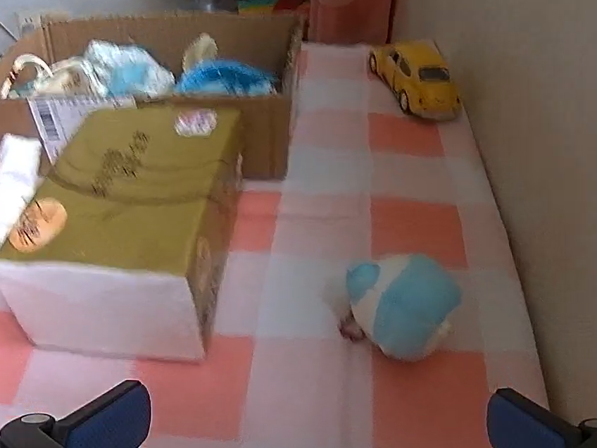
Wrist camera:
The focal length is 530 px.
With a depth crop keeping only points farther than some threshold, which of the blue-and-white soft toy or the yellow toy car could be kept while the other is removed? the yellow toy car
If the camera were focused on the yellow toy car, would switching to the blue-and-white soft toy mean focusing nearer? yes
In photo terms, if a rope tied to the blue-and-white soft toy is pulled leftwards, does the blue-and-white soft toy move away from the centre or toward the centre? toward the centre
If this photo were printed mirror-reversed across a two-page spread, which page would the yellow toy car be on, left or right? left
